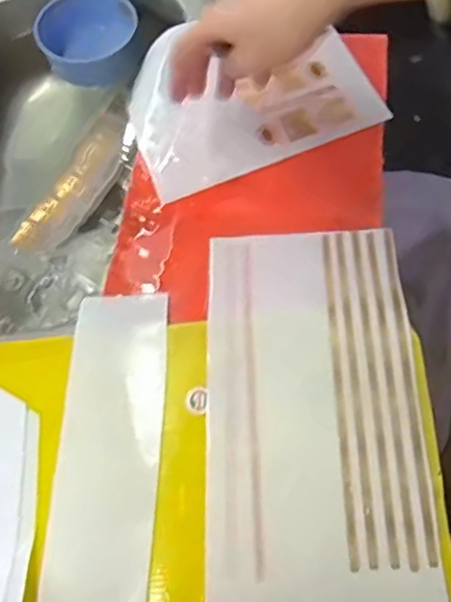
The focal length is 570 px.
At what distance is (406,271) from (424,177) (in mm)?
195

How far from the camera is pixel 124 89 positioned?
2.233 ft

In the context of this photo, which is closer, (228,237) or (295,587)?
(295,587)

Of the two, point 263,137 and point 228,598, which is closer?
point 228,598

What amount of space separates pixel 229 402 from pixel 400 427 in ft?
0.392

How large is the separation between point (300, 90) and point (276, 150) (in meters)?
0.076

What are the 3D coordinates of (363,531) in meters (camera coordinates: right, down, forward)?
(0.086, 0.141, 0.352)

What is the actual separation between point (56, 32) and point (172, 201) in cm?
30.3

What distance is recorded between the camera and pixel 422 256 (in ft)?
3.286

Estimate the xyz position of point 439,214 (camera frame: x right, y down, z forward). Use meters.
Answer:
(0.370, -0.150, 0.942)

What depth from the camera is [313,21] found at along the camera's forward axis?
0.361 m

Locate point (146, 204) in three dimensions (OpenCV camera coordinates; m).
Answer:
(-0.070, -0.087, 0.510)

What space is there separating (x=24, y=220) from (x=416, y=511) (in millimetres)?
503

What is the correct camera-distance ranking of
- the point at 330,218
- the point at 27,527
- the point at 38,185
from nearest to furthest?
the point at 27,527
the point at 330,218
the point at 38,185

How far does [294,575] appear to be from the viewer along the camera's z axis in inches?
13.97

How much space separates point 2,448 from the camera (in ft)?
1.388

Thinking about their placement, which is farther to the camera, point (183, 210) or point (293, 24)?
point (183, 210)

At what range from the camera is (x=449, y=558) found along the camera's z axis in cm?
33.7

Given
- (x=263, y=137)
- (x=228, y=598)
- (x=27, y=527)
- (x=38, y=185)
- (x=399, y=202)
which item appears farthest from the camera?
(x=399, y=202)

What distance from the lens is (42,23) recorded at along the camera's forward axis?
0.643 metres

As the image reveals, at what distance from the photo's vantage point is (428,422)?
1.226ft

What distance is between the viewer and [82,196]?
2.167 feet

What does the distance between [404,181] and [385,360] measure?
24.21 inches
